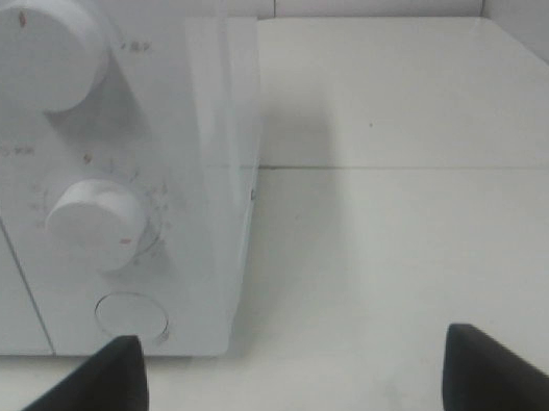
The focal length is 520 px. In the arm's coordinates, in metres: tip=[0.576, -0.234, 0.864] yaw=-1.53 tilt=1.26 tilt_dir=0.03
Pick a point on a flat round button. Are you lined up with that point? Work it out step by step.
Flat round button: pixel (130, 315)
Going straight down, the gripper lands: below the image
Error right in the image ≈ -0.069 m
Error up in the image ≈ 0.103 m
Image right, in the arm's axes = (cos(yaw), sin(yaw)) = (cos(-1.53), sin(-1.53)) = (0.041, -0.999)
Image up, in the arm's axes = (-sin(yaw), cos(yaw)) = (0.999, 0.041)
Move = error right × image right + error up × image up = -0.069 × (0.041, -0.999) + 0.103 × (0.999, 0.041) = (0.100, 0.073) m
Goal = tip + move = (0.576, -0.234) + (0.100, 0.073) = (0.676, -0.161) m
Length of the move = √(0.100² + 0.073²) = 0.124 m
Lined up (within 0.02 m)? 0.124 ≥ 0.02, so no
